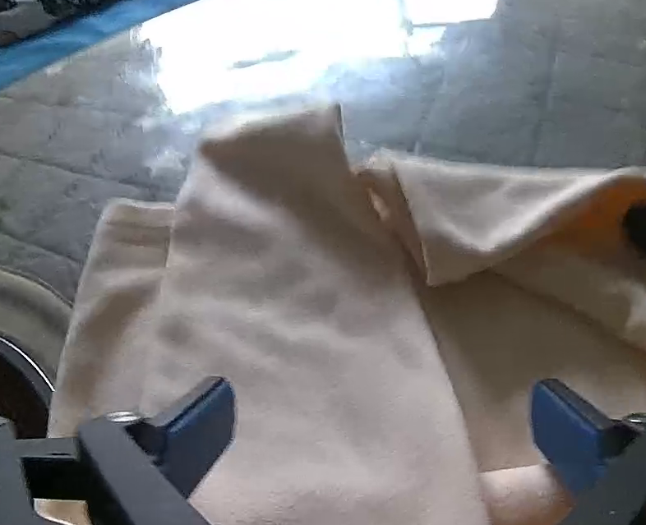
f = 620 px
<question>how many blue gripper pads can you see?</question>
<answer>there are two blue pads in view.</answer>
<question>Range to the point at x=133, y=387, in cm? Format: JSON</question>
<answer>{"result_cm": 20.8}</answer>
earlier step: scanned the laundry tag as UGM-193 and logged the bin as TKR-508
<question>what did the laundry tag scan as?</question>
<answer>UGM-193</answer>
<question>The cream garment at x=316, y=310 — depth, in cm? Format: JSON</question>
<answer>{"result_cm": 21.2}</answer>
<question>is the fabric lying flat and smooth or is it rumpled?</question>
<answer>rumpled, with loose folds</answer>
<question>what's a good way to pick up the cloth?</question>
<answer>pinch a raised fold and lift gently</answer>
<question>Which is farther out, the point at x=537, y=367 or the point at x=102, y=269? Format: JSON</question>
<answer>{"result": "point at x=102, y=269"}</answer>
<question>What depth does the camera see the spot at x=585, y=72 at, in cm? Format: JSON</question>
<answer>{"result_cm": 29.2}</answer>
